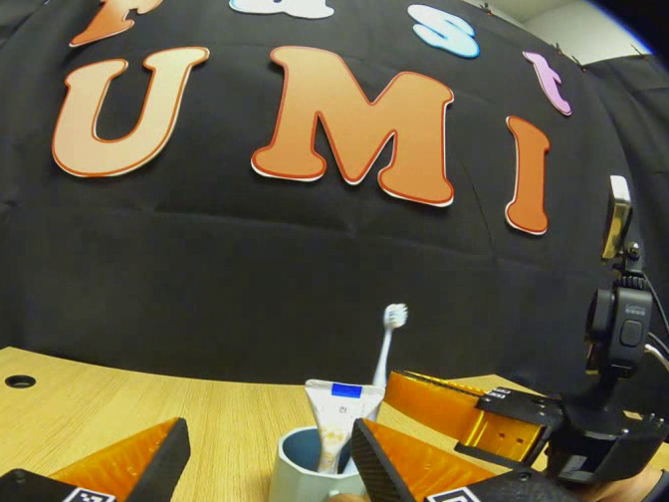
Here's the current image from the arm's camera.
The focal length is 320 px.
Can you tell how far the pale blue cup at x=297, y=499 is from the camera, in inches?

7.1 inches

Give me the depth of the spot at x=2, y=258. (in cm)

38.8 centimeters

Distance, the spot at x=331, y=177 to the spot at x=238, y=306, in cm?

31.2 centimeters

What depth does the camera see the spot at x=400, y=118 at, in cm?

59.4 centimeters

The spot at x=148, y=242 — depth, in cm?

49.1 centimeters

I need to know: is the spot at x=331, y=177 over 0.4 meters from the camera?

yes

